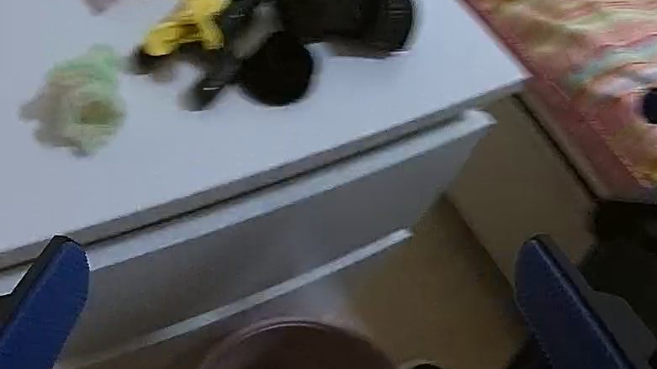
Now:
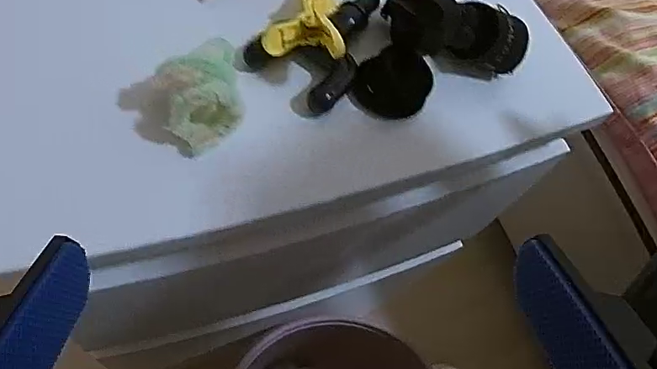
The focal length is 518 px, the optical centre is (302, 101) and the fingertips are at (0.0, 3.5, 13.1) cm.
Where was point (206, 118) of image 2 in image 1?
[93, 118]
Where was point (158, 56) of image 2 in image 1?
[49, 66]
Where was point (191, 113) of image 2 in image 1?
[77, 115]
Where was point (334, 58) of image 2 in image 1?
[211, 51]
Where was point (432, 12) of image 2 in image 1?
out of view
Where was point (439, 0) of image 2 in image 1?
out of view
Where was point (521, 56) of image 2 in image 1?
[414, 31]
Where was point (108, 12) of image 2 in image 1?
[12, 34]
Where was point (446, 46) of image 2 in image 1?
[329, 30]
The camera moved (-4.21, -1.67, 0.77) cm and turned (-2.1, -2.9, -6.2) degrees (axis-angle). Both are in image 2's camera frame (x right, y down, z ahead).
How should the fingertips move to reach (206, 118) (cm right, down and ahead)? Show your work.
Match in image 1: (93, 118)
Lens distortion: too large to triangulate
Estimated depth ≈ 21.1 cm
Right of the camera = (x - centre x) · depth / focal length = (206 - 302) · 21.1 / 518 = -3.9 cm
Down from the camera = (y - centre y) · depth / focal length = (118 - 101) · 21.1 / 518 = 0.7 cm
Offset = (right, down, depth) - fingertips = (-3.9, 0.7, 21.1) - (0.0, 3.5, 13.1) = (-3.9, -2.8, 8.0) cm
Is that point where the fingertips would close? no
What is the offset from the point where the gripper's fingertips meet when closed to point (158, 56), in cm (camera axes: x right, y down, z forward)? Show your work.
Match in image 1: (49, 66)
Lens distortion: too large to triangulate
Estimated depth ≈ 24.3 cm
Right of the camera ≈ -7.0 cm
Down from the camera ≈ -2.2 cm
Offset = (right, down, depth) - fingertips = (-7.0, -2.2, 24.3) - (0.0, 3.5, 13.1) = (-7.0, -5.7, 11.2) cm
Is that point where the fingertips would close? no
